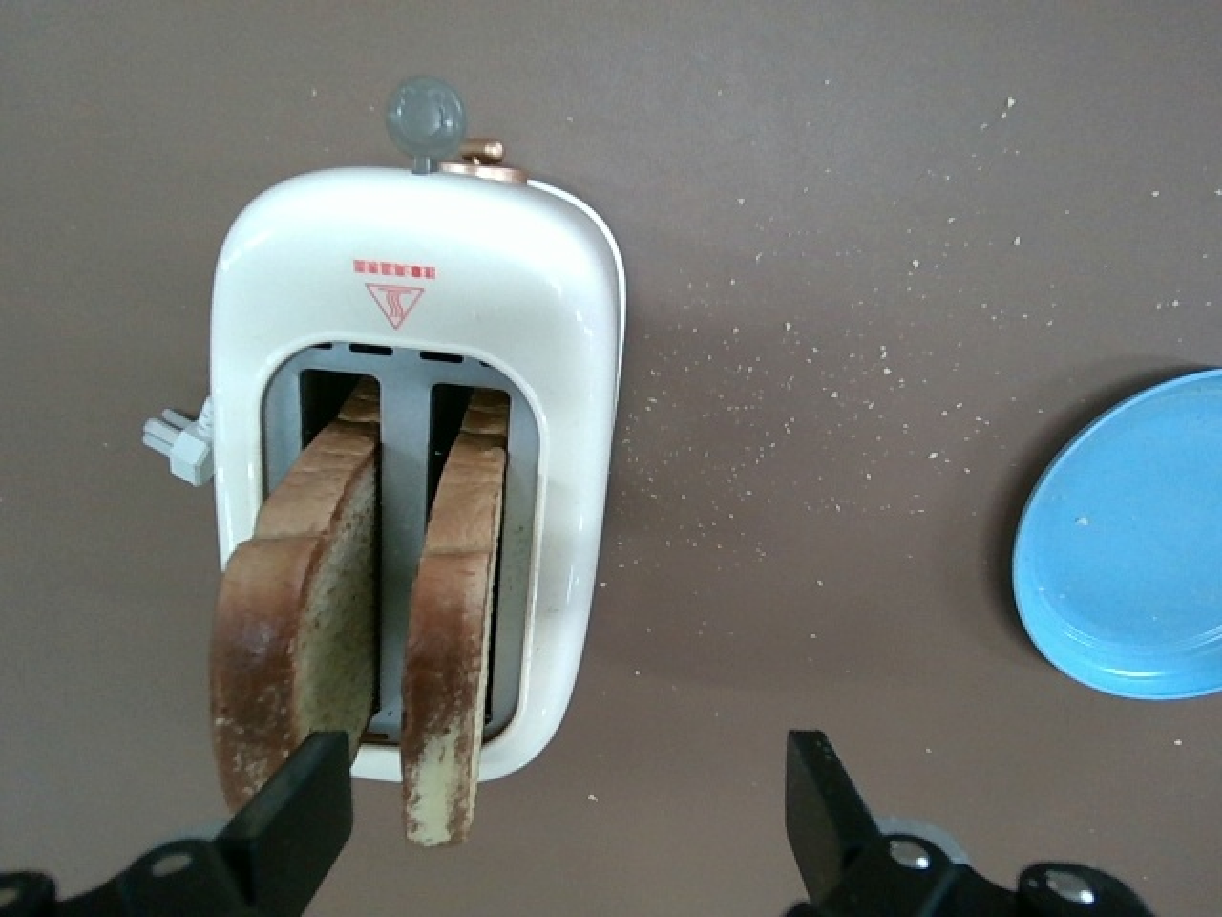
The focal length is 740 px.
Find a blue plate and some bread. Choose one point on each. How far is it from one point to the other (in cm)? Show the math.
Blue plate: pixel (1117, 549), depth ≈ 41.9 cm
Bread: pixel (455, 577), depth ≈ 18.3 cm
Offset in the image plane ≈ 32.6 cm
Depth offset = 41.9 − 18.3 = 23.6 cm
Straight-line distance = √(offset in the image plane² + depth offset²) = √(32.6² + 23.6²) = 40.2 cm
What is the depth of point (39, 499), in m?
0.41
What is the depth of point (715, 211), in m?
0.36
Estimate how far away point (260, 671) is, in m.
0.17
